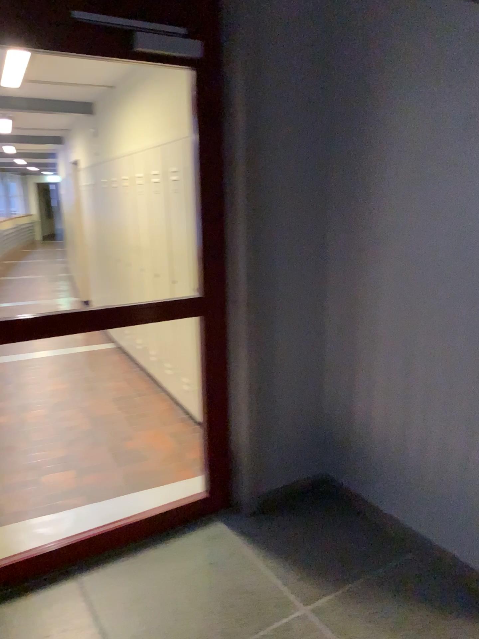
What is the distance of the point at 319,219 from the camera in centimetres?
258

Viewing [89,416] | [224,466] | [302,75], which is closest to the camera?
[302,75]

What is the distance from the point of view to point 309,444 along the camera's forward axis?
283cm

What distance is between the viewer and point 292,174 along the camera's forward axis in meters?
2.47

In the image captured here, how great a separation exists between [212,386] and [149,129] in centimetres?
203

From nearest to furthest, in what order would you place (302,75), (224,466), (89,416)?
(302,75), (224,466), (89,416)

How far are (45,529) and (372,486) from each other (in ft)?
5.07

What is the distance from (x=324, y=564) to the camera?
7.29 feet

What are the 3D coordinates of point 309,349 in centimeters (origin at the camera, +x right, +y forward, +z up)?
(36, 271, -19)

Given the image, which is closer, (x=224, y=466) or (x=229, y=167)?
(x=229, y=167)

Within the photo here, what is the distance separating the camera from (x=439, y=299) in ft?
6.72

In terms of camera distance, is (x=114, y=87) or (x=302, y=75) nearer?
(x=302, y=75)

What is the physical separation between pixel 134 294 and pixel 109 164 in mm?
1208

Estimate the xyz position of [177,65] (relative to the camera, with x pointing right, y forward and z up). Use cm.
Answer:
(-25, 216, 101)

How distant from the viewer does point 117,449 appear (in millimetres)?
3301

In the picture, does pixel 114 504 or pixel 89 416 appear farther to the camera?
pixel 89 416

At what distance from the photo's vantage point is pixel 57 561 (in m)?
2.23

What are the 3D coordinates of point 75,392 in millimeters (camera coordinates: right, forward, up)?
(-1315, 4246, -638)

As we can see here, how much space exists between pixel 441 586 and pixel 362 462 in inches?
24.8

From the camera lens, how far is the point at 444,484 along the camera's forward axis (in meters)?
2.14

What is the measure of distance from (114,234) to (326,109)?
111 inches

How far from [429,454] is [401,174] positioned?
3.77 ft

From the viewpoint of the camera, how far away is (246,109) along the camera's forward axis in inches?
88.7
